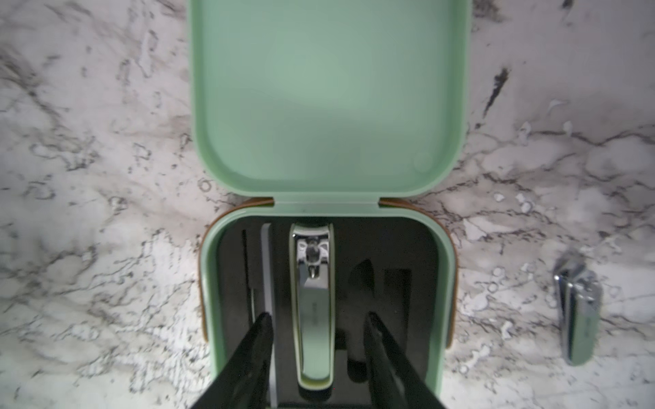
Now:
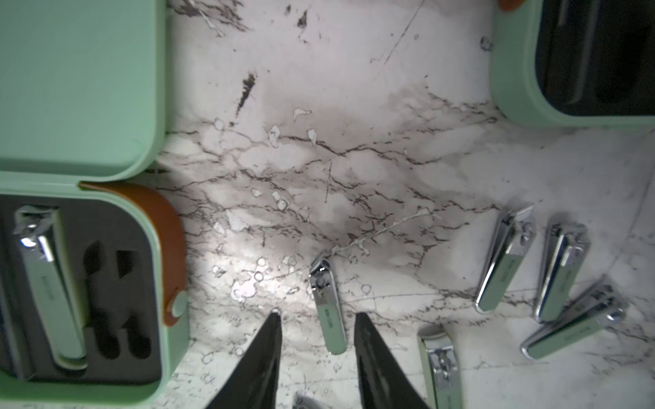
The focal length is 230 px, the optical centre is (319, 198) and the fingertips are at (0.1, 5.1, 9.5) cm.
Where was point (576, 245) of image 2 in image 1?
out of view
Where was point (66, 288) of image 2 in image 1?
[329, 310]
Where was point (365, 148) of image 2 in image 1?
[628, 135]
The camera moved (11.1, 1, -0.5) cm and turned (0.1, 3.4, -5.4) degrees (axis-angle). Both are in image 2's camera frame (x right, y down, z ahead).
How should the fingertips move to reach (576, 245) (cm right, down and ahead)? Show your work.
Same point in image 1: out of view, so can't triangulate
Depth by eye ≈ 11.6 cm
Right of the camera ≈ 13.0 cm
Down from the camera ≈ 2.2 cm
Offset = (right, down, depth) - fingertips = (13.0, 2.2, 11.6) - (0.1, 5.1, 9.5) = (12.9, -2.9, 2.1) cm
Would closing now pinch that exact spot? no
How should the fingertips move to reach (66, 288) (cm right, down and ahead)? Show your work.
Same point in image 1: (329, 310)
Lens distortion: small
With the camera's turn undone = (329, 310) rotated by (-0.1, -3.4, 5.4) degrees = (305, 310)
Shift in x = 305 - 66 = 239 px
Pixels from centre = 305 - 319 = -14 px
Depth = (focal length × move right - pixels from centre × move ahead) / shift = (230 × 11.1 - (-14) × (-0.5)) / 239 = (2553 - 7) / 239 = 2546 / 239 = 10.7 cm
Right of the camera ≈ -11.8 cm
Down from the camera ≈ 3.9 cm
Offset = (right, down, depth) - fingertips = (-11.8, 3.9, 10.7) - (0.1, 5.1, 9.5) = (-11.9, -1.2, 1.2) cm
Would closing now pinch that exact spot? no
